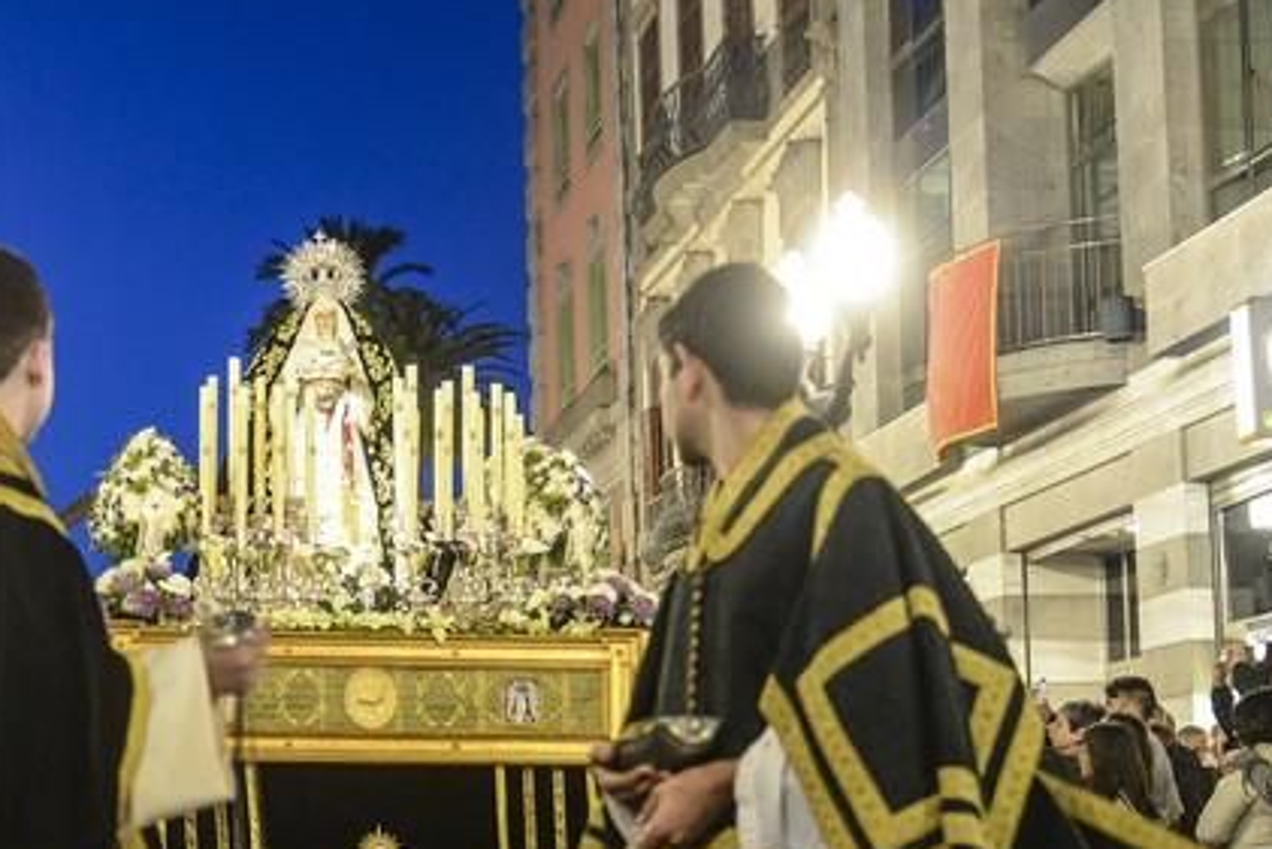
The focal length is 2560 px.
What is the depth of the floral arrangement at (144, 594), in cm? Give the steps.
Opposite edges: (96, 589), (193, 589)
Physical size ~ 36.6 cm
Apparent size = 193 - 96 = 97 px
Distance = focal length * physical size / apparent size = 2560 * 36.6 / 97 = 965.9 cm
